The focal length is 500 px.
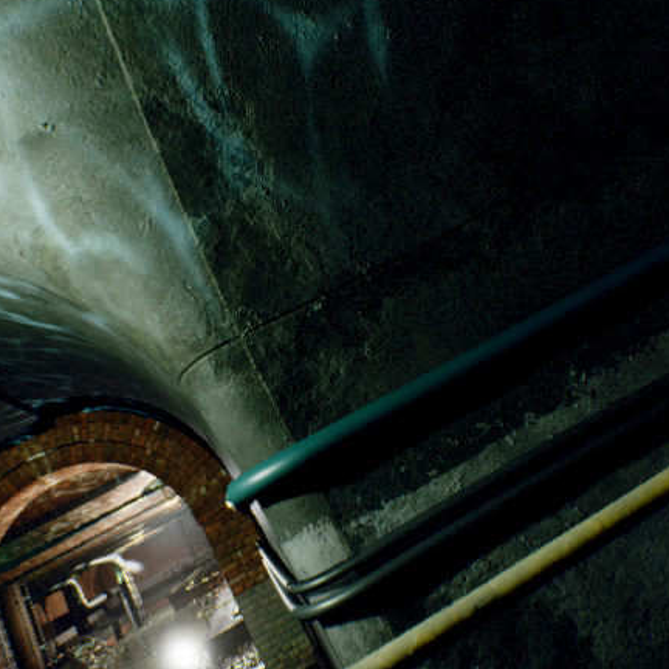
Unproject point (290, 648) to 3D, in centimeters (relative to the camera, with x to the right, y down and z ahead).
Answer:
(-58, 387, 608)

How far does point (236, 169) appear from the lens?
2.23 m

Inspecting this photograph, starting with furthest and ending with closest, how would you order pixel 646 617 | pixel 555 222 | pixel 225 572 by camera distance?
1. pixel 225 572
2. pixel 555 222
3. pixel 646 617

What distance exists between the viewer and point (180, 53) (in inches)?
78.9

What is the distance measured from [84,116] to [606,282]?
2.42 meters

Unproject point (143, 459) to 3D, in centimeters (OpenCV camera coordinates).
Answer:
(-268, 173, 660)

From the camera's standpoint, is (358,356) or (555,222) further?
(555,222)

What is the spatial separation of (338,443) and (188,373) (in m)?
0.78

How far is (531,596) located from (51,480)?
671 centimetres

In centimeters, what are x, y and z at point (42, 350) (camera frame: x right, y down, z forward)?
(-254, 14, 403)

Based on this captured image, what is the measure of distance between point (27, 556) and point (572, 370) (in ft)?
56.7

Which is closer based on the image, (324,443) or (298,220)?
(324,443)

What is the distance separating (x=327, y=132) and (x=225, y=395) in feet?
4.37

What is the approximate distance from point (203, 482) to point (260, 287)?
496cm

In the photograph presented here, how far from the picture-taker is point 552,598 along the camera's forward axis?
222 cm

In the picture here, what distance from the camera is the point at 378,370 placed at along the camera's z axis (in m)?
2.39

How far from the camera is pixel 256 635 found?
6190 mm

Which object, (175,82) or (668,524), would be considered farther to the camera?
(668,524)

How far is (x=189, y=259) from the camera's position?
221cm

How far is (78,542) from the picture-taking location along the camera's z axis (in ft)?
62.1

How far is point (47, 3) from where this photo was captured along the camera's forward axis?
1.73 meters

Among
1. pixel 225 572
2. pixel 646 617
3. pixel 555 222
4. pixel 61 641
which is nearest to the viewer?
pixel 646 617

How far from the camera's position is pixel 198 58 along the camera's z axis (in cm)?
204
